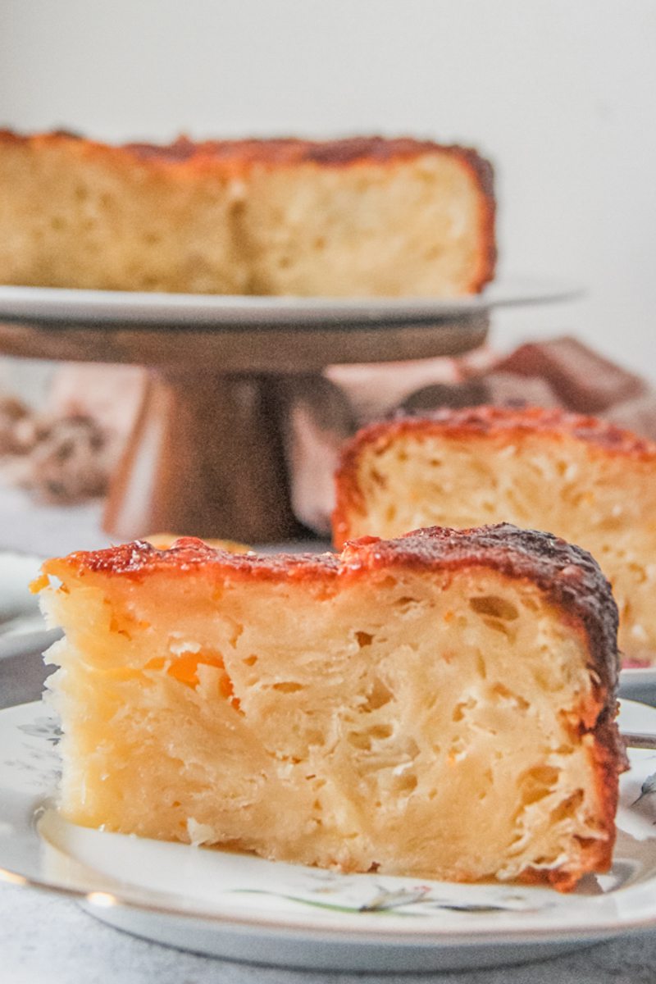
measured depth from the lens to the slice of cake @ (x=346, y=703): 15.9 in.
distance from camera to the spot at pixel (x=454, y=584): 15.5 in.
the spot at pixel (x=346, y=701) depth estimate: 15.9 in.
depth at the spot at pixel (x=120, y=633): 16.1 in.
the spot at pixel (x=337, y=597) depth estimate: 15.7 in.
